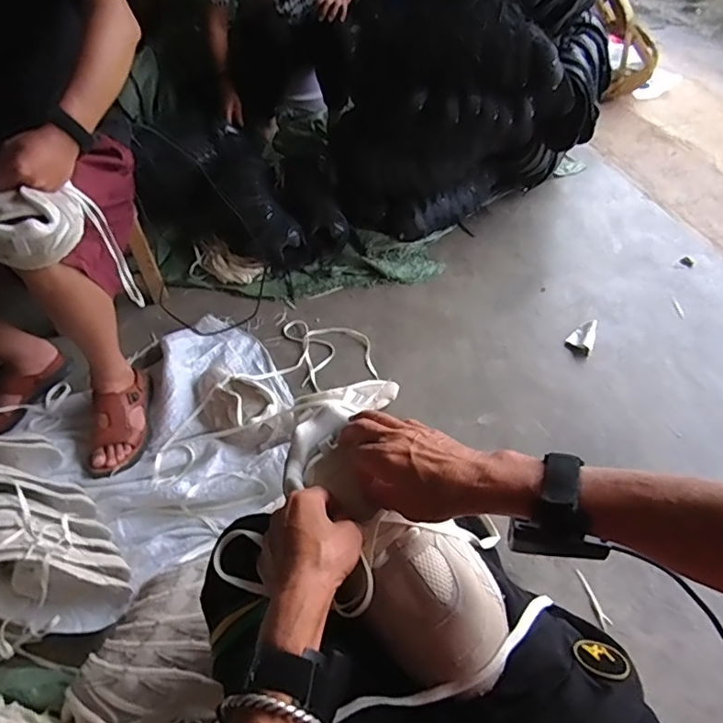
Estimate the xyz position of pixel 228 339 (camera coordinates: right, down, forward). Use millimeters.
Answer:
(-370, -62, 1477)

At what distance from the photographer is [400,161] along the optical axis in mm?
1598

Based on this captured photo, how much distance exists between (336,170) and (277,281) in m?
0.479

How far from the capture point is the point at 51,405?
4.520 feet

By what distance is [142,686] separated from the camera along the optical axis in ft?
2.515

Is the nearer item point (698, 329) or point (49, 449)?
point (49, 449)

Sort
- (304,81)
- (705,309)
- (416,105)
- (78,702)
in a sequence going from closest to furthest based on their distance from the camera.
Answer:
(78,702)
(416,105)
(705,309)
(304,81)

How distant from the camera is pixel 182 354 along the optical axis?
1397 millimetres

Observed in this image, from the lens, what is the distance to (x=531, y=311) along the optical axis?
5.124 feet

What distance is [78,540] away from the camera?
39.64 inches

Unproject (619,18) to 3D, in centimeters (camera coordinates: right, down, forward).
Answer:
(108.6, -144.0, 220.2)

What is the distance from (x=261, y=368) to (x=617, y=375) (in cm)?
93.9

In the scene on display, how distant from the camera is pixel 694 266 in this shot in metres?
1.665

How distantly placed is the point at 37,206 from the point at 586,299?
1421 mm

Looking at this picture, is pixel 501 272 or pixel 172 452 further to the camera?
pixel 501 272

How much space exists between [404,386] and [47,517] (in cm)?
81.5

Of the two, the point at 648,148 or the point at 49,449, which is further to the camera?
the point at 648,148

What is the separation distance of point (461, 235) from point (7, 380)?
4.637 ft

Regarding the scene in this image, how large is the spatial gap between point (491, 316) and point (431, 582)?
3.925ft

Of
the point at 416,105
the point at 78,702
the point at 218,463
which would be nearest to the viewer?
the point at 78,702

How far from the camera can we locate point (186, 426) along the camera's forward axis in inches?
49.56

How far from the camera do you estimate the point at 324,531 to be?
0.380 metres

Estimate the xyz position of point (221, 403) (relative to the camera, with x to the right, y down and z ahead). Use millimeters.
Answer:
(-329, 98, 1240)
